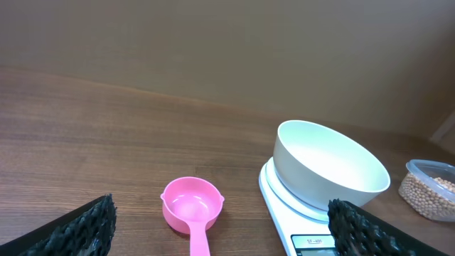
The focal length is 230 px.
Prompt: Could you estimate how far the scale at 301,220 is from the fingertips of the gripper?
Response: approximately 257mm

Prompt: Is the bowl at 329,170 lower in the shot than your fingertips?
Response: no

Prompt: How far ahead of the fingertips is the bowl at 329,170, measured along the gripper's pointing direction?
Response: approximately 262mm

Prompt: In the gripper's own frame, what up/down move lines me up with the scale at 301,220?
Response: 178mm down

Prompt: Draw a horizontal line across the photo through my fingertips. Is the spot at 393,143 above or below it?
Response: above

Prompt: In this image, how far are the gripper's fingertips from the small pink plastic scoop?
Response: approximately 231mm

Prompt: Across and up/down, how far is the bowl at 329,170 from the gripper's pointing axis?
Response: 180mm to the right and 172mm down

